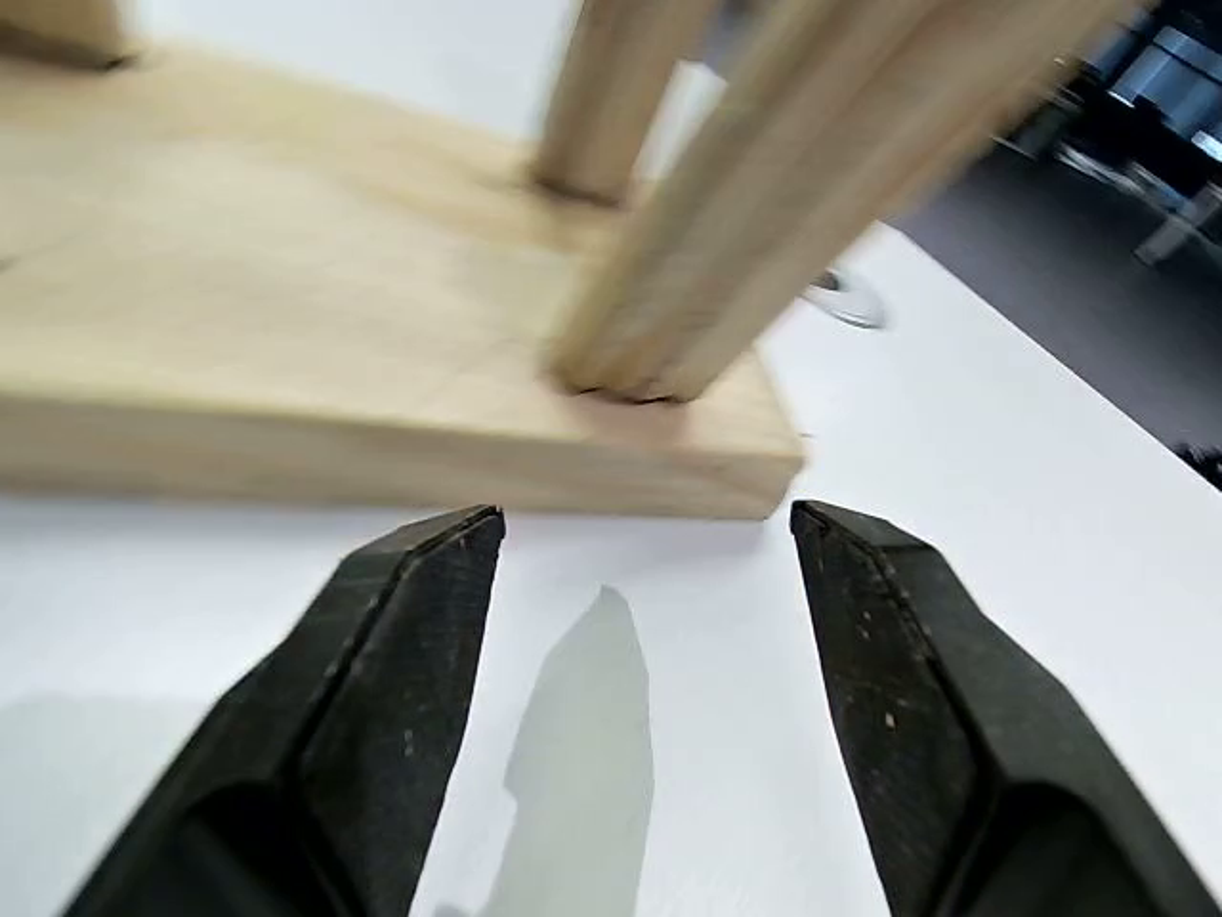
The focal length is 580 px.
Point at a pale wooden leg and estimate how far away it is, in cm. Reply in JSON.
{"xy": [860, 104], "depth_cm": 8.8}
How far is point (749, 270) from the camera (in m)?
0.116
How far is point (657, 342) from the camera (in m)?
0.130
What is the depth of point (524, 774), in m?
0.108
